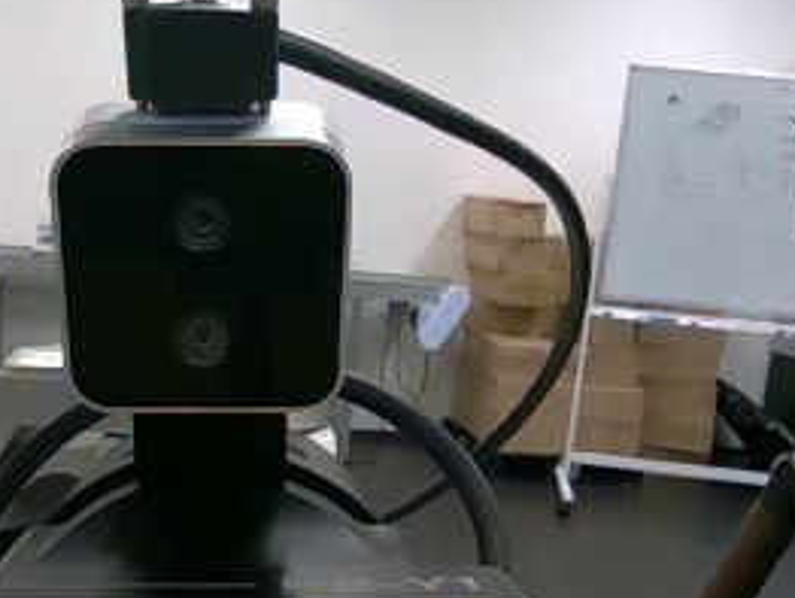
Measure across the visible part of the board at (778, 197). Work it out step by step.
Physical span ≈ 86.1 cm
Edges: (770, 320), (787, 77)
Span in pixels = √((787 - 770)² + (320 - 77)²) = 244 px
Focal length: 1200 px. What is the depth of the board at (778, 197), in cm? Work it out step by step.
Distance = focal length · physical span / span in pixels = 1200 · 86.1 / 244 = 423.4 cm
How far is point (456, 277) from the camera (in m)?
5.314
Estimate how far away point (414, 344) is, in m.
5.365
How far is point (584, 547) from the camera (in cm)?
430.5
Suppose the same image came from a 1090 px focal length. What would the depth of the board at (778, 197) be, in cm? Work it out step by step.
Distance = focal length · physical span / span in pixels = 1090 · 86.1 / 244 = 384.6 cm
